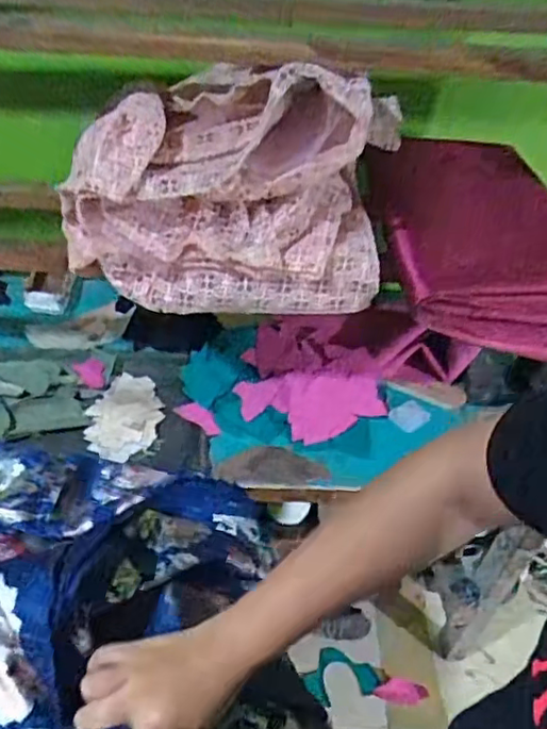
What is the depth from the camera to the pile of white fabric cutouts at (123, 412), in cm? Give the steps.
Opposite edges: (123, 372), (123, 463)
Real span parallel to the image plane ≈ 12.7 cm
Span in the image = 463 - 372 = 91 px
Focal length ≈ 670 px
Depth = focal length × real span / span in the image = 670 × 12.7 / 91 = 93.5 cm
